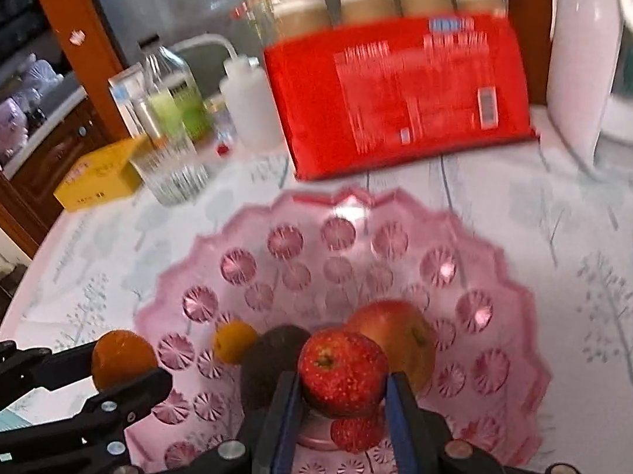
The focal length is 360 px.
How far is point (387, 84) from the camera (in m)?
0.305
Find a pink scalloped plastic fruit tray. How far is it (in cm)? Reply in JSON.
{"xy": [249, 261], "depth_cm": 28.2}
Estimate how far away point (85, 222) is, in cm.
44.8
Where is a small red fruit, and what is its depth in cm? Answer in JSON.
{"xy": [357, 430], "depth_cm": 20.4}
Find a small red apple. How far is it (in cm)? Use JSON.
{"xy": [343, 370], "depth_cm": 11.4}
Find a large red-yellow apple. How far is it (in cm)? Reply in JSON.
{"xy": [400, 331], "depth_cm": 20.4}
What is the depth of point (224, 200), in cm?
40.0
